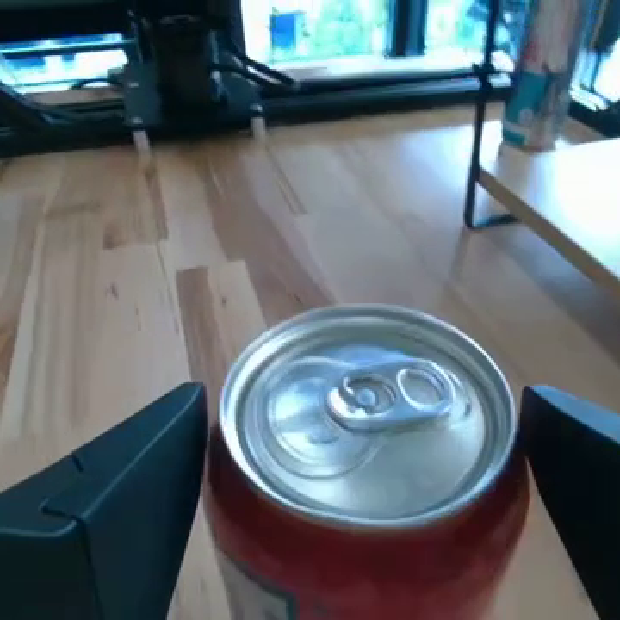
| claw tip to the red canned beverage at 365,496 distance | 0.9 in |
